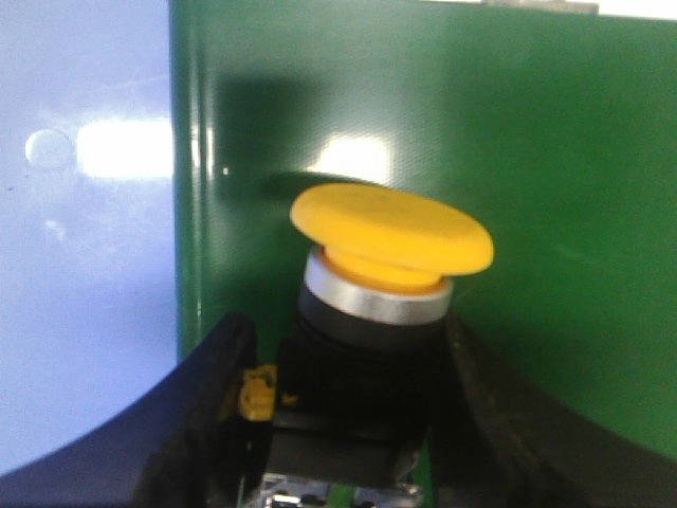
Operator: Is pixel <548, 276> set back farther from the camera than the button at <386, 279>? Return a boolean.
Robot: true
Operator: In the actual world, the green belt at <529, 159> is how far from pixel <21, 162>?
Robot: I'd say 15.1 centimeters.
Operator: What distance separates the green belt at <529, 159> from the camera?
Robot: The depth is 14.9 centimeters.
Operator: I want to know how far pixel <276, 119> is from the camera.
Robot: About 13.7 centimeters from the camera.
